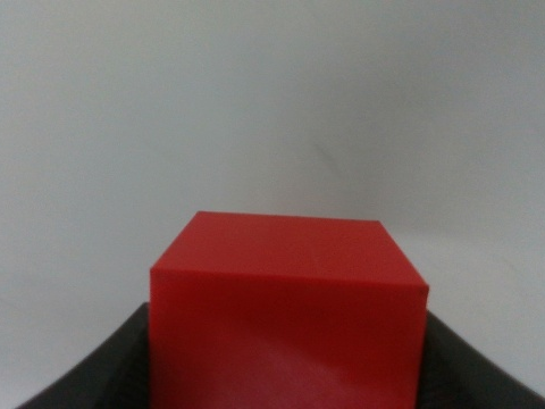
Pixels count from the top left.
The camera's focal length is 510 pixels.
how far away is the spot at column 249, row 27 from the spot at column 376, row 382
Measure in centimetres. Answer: Roughly 13.5 cm in a straight line.
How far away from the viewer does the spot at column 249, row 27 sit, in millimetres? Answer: 188 mm or so.
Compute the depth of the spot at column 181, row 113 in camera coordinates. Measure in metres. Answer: About 0.192 m.
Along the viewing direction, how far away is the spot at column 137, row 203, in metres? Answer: Close to 0.197 m.
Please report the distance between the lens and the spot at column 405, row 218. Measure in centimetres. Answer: 20.0 cm.
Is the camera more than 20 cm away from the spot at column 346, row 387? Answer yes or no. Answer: no
